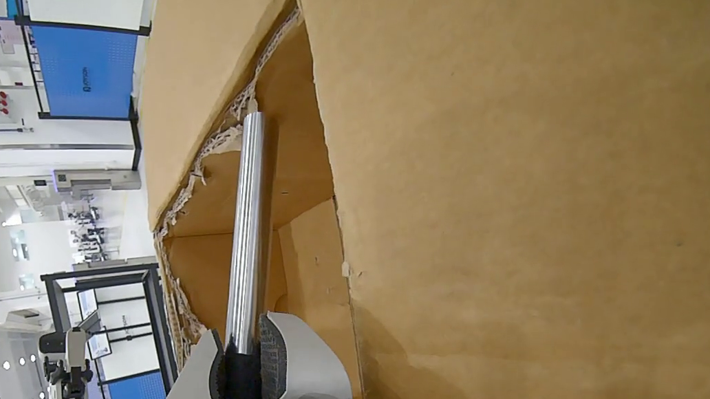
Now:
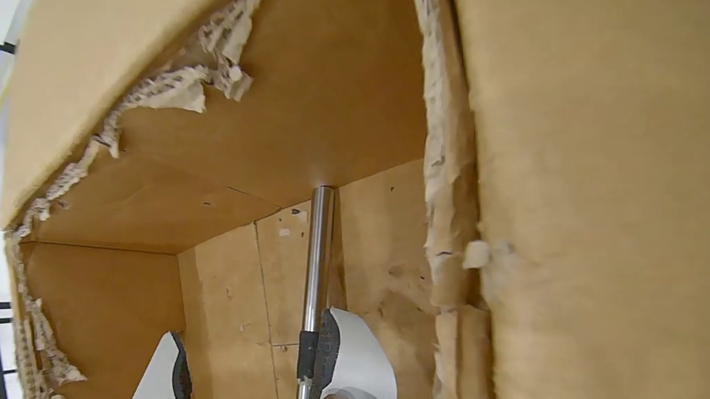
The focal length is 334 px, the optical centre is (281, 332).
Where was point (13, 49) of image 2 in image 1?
[147, 31]
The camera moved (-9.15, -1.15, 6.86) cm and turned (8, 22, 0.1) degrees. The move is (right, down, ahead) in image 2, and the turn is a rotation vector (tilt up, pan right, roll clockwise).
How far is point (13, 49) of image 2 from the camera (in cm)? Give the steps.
Match in image 1: (147, 31)
Lens distortion: too large to triangulate
Depth ≈ 252.9 cm
